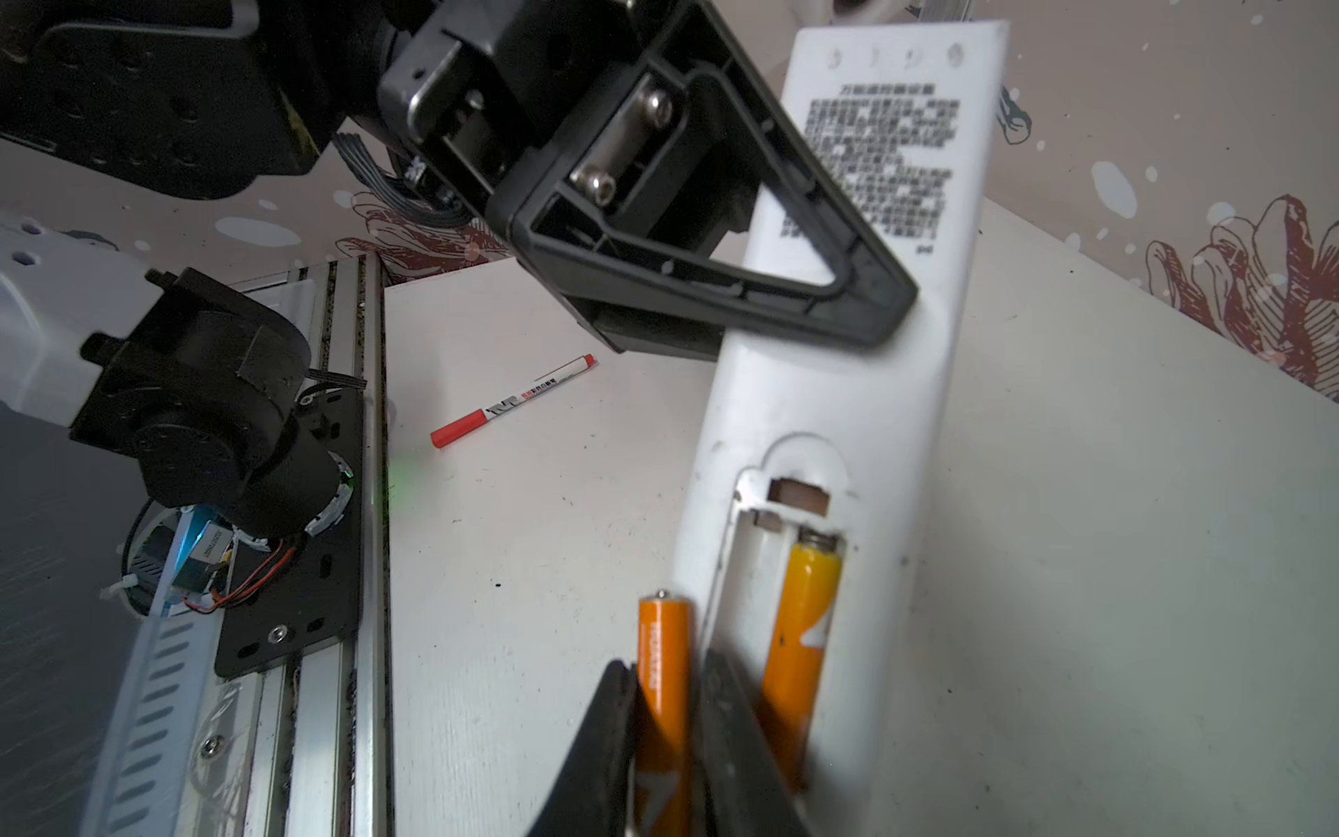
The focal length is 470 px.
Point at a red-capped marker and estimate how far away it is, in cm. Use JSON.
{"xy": [569, 370], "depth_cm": 40.3}
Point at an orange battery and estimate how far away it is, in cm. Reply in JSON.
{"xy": [797, 652], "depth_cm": 8.5}
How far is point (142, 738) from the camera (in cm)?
24.6
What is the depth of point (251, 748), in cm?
24.2
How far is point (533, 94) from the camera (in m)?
0.097
